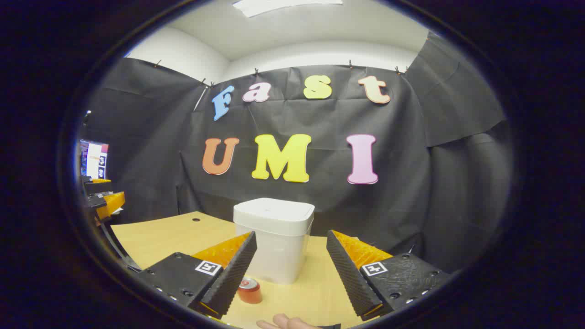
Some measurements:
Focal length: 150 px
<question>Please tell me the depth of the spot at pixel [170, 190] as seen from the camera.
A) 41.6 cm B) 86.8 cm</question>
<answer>B)</answer>
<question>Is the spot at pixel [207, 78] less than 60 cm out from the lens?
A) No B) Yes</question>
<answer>A)</answer>
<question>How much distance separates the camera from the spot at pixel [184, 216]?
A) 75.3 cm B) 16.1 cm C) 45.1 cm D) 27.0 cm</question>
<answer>A)</answer>
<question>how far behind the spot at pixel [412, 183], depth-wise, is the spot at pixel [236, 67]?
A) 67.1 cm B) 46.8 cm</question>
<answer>B)</answer>
